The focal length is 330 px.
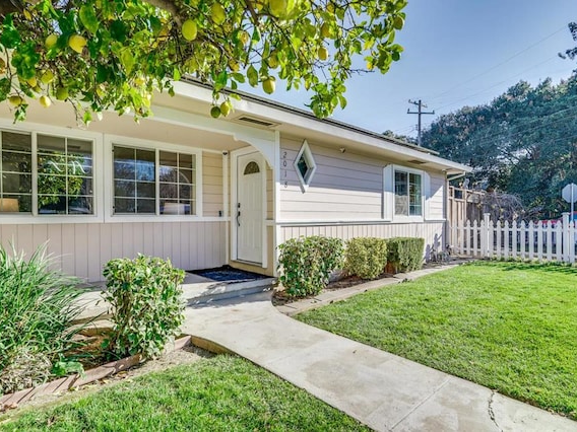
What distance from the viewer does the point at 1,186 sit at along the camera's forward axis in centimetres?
447

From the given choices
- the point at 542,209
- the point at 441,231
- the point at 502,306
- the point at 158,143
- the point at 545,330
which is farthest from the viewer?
the point at 542,209

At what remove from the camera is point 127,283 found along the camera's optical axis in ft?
9.24

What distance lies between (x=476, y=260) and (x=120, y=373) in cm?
935

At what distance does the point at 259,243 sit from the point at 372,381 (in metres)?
3.88

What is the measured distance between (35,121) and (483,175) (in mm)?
25041

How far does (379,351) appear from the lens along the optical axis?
3167mm

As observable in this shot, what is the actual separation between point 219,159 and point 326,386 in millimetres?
5213

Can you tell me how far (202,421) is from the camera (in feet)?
6.68

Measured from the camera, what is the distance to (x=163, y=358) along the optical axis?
3020 millimetres

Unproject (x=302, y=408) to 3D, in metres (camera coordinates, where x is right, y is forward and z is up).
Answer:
(0.09, 2.20, -1.30)

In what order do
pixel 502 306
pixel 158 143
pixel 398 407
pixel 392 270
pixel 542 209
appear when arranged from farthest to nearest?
pixel 542 209, pixel 392 270, pixel 158 143, pixel 502 306, pixel 398 407

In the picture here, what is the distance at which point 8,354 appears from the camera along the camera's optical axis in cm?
232

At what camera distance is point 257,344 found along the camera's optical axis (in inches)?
127

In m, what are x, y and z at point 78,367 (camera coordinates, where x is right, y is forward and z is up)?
(-1.68, 2.56, -1.22)

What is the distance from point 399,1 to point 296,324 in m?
3.27

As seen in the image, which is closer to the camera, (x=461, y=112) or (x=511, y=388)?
(x=511, y=388)

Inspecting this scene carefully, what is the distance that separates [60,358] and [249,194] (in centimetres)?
429

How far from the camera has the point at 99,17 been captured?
1234mm

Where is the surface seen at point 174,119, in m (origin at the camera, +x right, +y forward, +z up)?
(-1.62, 4.55, 1.37)

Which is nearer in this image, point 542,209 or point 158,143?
point 158,143

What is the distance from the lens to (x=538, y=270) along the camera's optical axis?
7418 millimetres

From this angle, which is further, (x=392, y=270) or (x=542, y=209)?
(x=542, y=209)
